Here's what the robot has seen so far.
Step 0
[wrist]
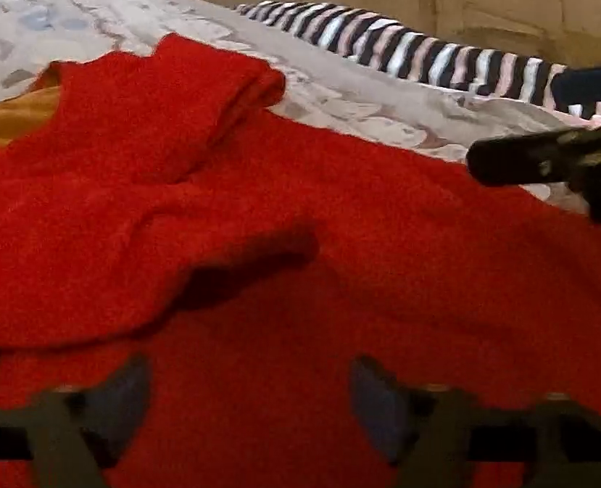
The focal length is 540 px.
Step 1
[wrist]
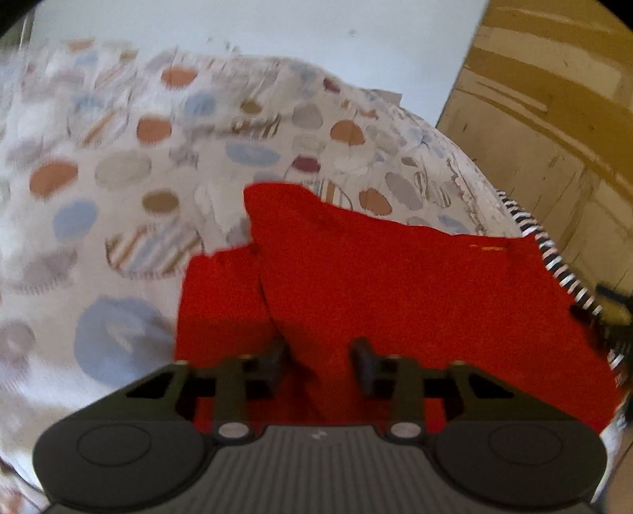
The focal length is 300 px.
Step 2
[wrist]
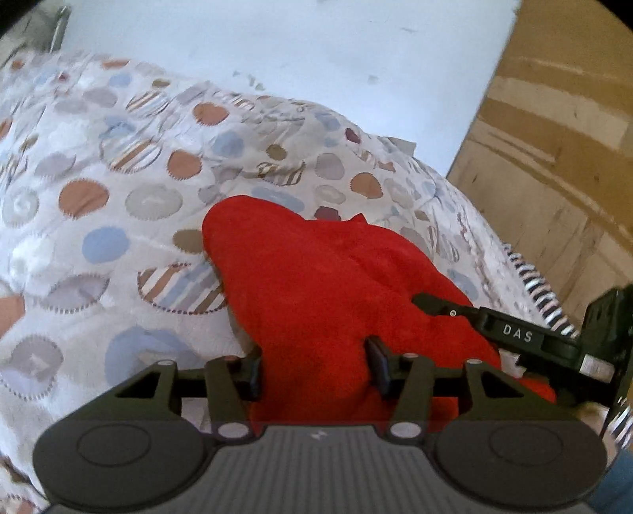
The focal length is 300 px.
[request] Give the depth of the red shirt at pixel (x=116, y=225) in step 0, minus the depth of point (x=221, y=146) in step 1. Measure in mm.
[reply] -120
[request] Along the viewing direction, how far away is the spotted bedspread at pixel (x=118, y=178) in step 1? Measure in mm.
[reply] 240
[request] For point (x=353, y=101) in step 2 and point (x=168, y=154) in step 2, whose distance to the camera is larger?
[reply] point (x=353, y=101) in step 2
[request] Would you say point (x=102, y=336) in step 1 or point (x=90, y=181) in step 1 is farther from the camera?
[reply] point (x=90, y=181) in step 1
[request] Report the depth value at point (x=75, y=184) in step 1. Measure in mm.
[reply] 214
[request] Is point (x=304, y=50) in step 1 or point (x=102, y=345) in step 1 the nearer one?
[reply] point (x=102, y=345) in step 1
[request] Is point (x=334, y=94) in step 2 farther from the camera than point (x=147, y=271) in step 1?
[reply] yes
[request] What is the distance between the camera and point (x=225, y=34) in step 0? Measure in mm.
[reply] 547
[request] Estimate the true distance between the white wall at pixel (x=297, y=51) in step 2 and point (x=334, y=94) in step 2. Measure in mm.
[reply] 270
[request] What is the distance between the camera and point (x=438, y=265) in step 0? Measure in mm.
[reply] 212
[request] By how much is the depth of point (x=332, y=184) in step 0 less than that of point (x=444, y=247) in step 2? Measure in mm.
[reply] 215
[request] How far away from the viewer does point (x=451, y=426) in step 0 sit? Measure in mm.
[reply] 87
